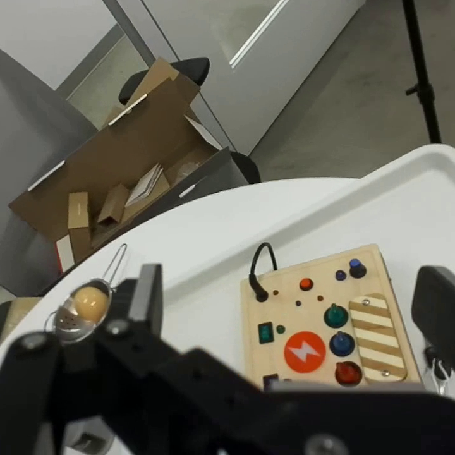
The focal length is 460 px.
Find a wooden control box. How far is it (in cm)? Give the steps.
Position in the image: (315, 316)
Opposite edges: (242, 353), (399, 312)
Size in the image = sqrt((399 - 242)^2 + (353 - 312)^2) = 162 px
Actual size ≈ 15.7 cm
Depth = focal length * actual size / size in the image = 460 * 15.7 / 162 = 44.6 cm
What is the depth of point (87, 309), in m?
0.610
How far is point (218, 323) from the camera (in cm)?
55.0
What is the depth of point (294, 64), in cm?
189.8
